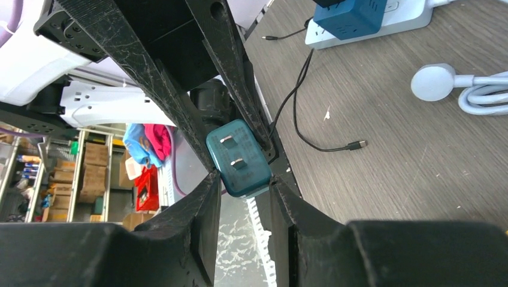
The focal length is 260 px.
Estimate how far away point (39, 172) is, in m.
3.27
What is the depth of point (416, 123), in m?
0.29
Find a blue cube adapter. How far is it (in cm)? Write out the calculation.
Location: (238, 158)
Endpoints: (223, 125), (255, 195)
Span in pixels = √((255 - 223)² + (195 - 125)²) = 77 px
True span ≈ 4.3 cm
Distance = focal length × true span / span in pixels = 260 × 4.3 / 77 = 14.5 cm
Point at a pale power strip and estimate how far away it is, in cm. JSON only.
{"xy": [408, 13], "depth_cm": 29.0}
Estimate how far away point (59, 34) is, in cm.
24.3
